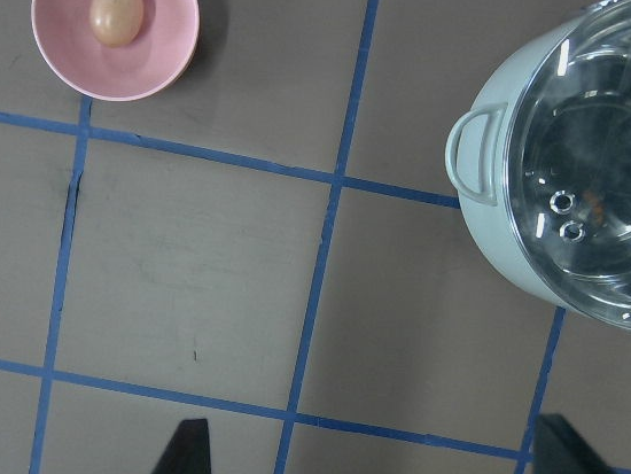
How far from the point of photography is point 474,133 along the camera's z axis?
1.325 feet

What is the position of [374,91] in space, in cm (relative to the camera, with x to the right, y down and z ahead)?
(5.5, -13.5, 48.9)

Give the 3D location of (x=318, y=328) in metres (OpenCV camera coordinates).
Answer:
(0.003, 0.089, 0.515)

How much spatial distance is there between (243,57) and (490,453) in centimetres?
45.4

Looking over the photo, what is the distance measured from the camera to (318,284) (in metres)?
0.510

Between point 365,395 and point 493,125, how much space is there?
0.287 m

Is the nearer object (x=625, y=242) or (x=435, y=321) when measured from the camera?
(x=625, y=242)

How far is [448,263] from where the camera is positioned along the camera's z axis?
50.7cm

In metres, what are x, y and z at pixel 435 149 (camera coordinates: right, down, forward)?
(0.112, -0.082, 0.495)

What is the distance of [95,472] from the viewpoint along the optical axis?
0.533m

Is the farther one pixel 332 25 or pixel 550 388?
pixel 550 388

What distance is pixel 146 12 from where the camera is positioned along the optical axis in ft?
1.566

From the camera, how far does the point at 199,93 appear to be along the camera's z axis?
1.609 feet

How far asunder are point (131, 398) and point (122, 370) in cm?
3.0

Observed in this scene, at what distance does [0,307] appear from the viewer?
1.687ft

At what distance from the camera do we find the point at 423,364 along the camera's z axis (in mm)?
519

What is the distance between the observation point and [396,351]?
20.38 inches

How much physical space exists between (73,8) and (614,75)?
0.463 metres

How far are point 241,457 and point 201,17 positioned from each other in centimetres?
42.2

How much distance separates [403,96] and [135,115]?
0.247 metres

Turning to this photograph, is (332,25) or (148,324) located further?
(148,324)
